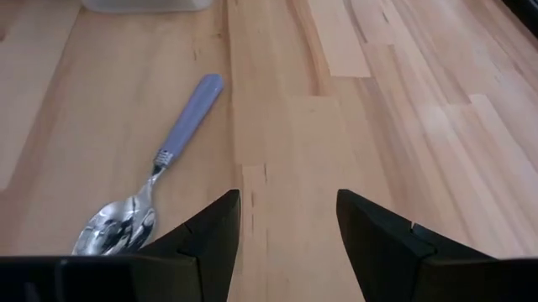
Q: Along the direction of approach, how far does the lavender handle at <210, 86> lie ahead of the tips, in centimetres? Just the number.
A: 12.8
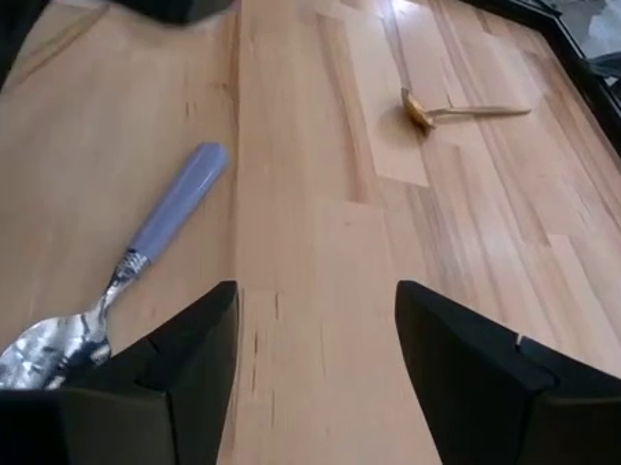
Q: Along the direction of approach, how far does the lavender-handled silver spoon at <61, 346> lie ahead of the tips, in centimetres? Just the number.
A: 3.8
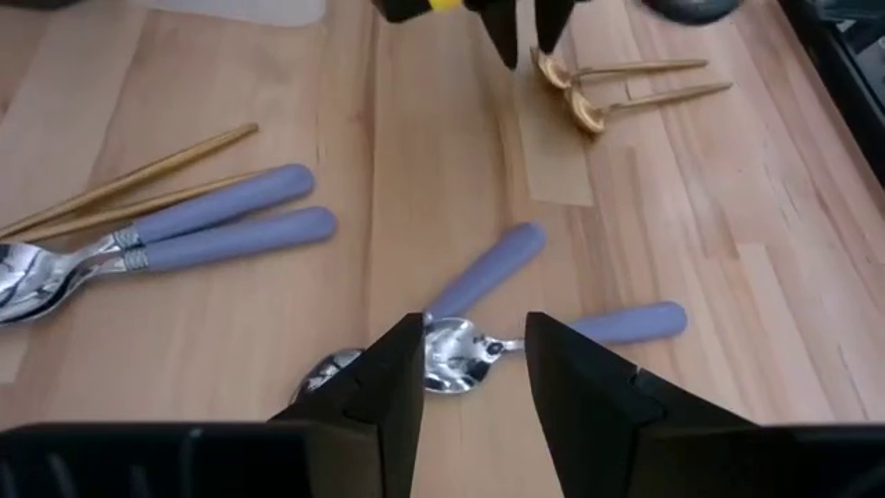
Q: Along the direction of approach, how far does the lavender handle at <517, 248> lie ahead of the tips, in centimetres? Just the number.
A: 13.6
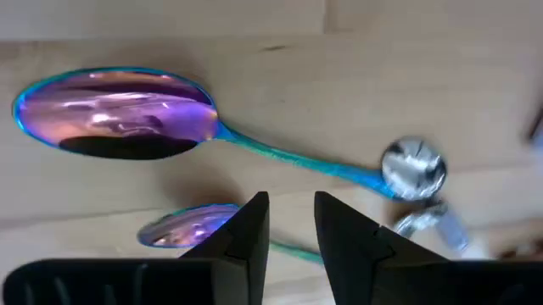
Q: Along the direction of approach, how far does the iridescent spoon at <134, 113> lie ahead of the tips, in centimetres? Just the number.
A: 0.9
